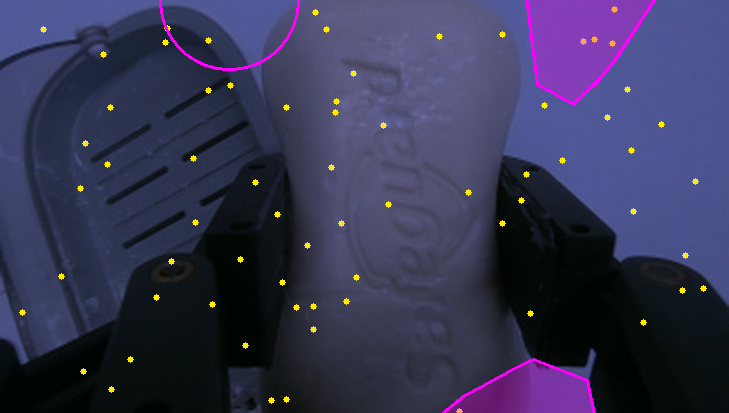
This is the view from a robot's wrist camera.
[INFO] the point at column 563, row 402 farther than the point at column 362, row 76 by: 3.8 inches.
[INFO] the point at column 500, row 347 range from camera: 3.4 inches.
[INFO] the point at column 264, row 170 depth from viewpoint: 3.8 inches.
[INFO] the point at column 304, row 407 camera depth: 3.3 inches.
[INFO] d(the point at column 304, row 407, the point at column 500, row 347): 1.4 inches.
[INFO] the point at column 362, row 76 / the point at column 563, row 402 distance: 6.1 inches.
